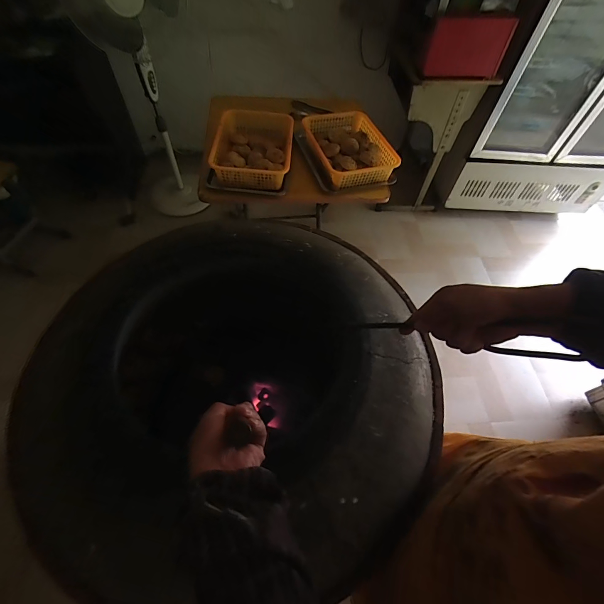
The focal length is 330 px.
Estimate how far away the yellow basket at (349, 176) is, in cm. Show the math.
Edges: (310, 150), (396, 150)
Physical span: about 32.1 cm
Apparent span = 396 - 310 = 86 px
Depth = focal length * physical span / apparent span = 330 * 32.1 / 86 = 123.2 cm
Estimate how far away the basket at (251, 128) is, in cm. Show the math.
Edges: (209, 151), (291, 151)
Physical span: about 30.0 cm
Apparent span = 291 - 209 = 82 px
Depth = focal length * physical span / apparent span = 330 * 30.0 / 82 = 120.7 cm
